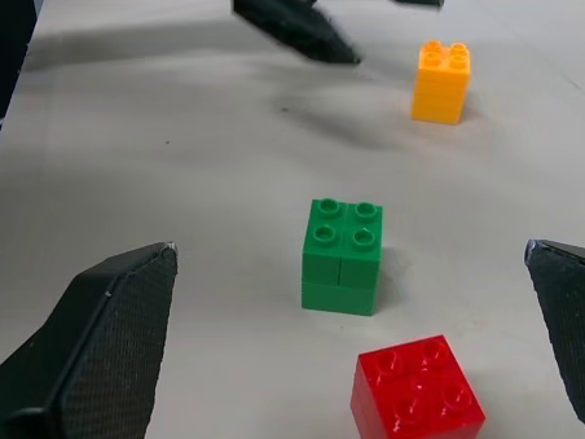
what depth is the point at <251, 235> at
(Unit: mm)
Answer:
approximately 243 millimeters
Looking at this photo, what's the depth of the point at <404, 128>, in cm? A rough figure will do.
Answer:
approximately 31 centimeters
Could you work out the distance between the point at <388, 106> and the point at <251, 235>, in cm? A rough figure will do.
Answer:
approximately 14 centimeters
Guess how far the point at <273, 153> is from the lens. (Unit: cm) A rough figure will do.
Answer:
approximately 29 centimeters
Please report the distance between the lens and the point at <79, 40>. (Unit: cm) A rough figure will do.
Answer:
approximately 38 centimeters
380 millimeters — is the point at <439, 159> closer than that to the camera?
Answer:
yes
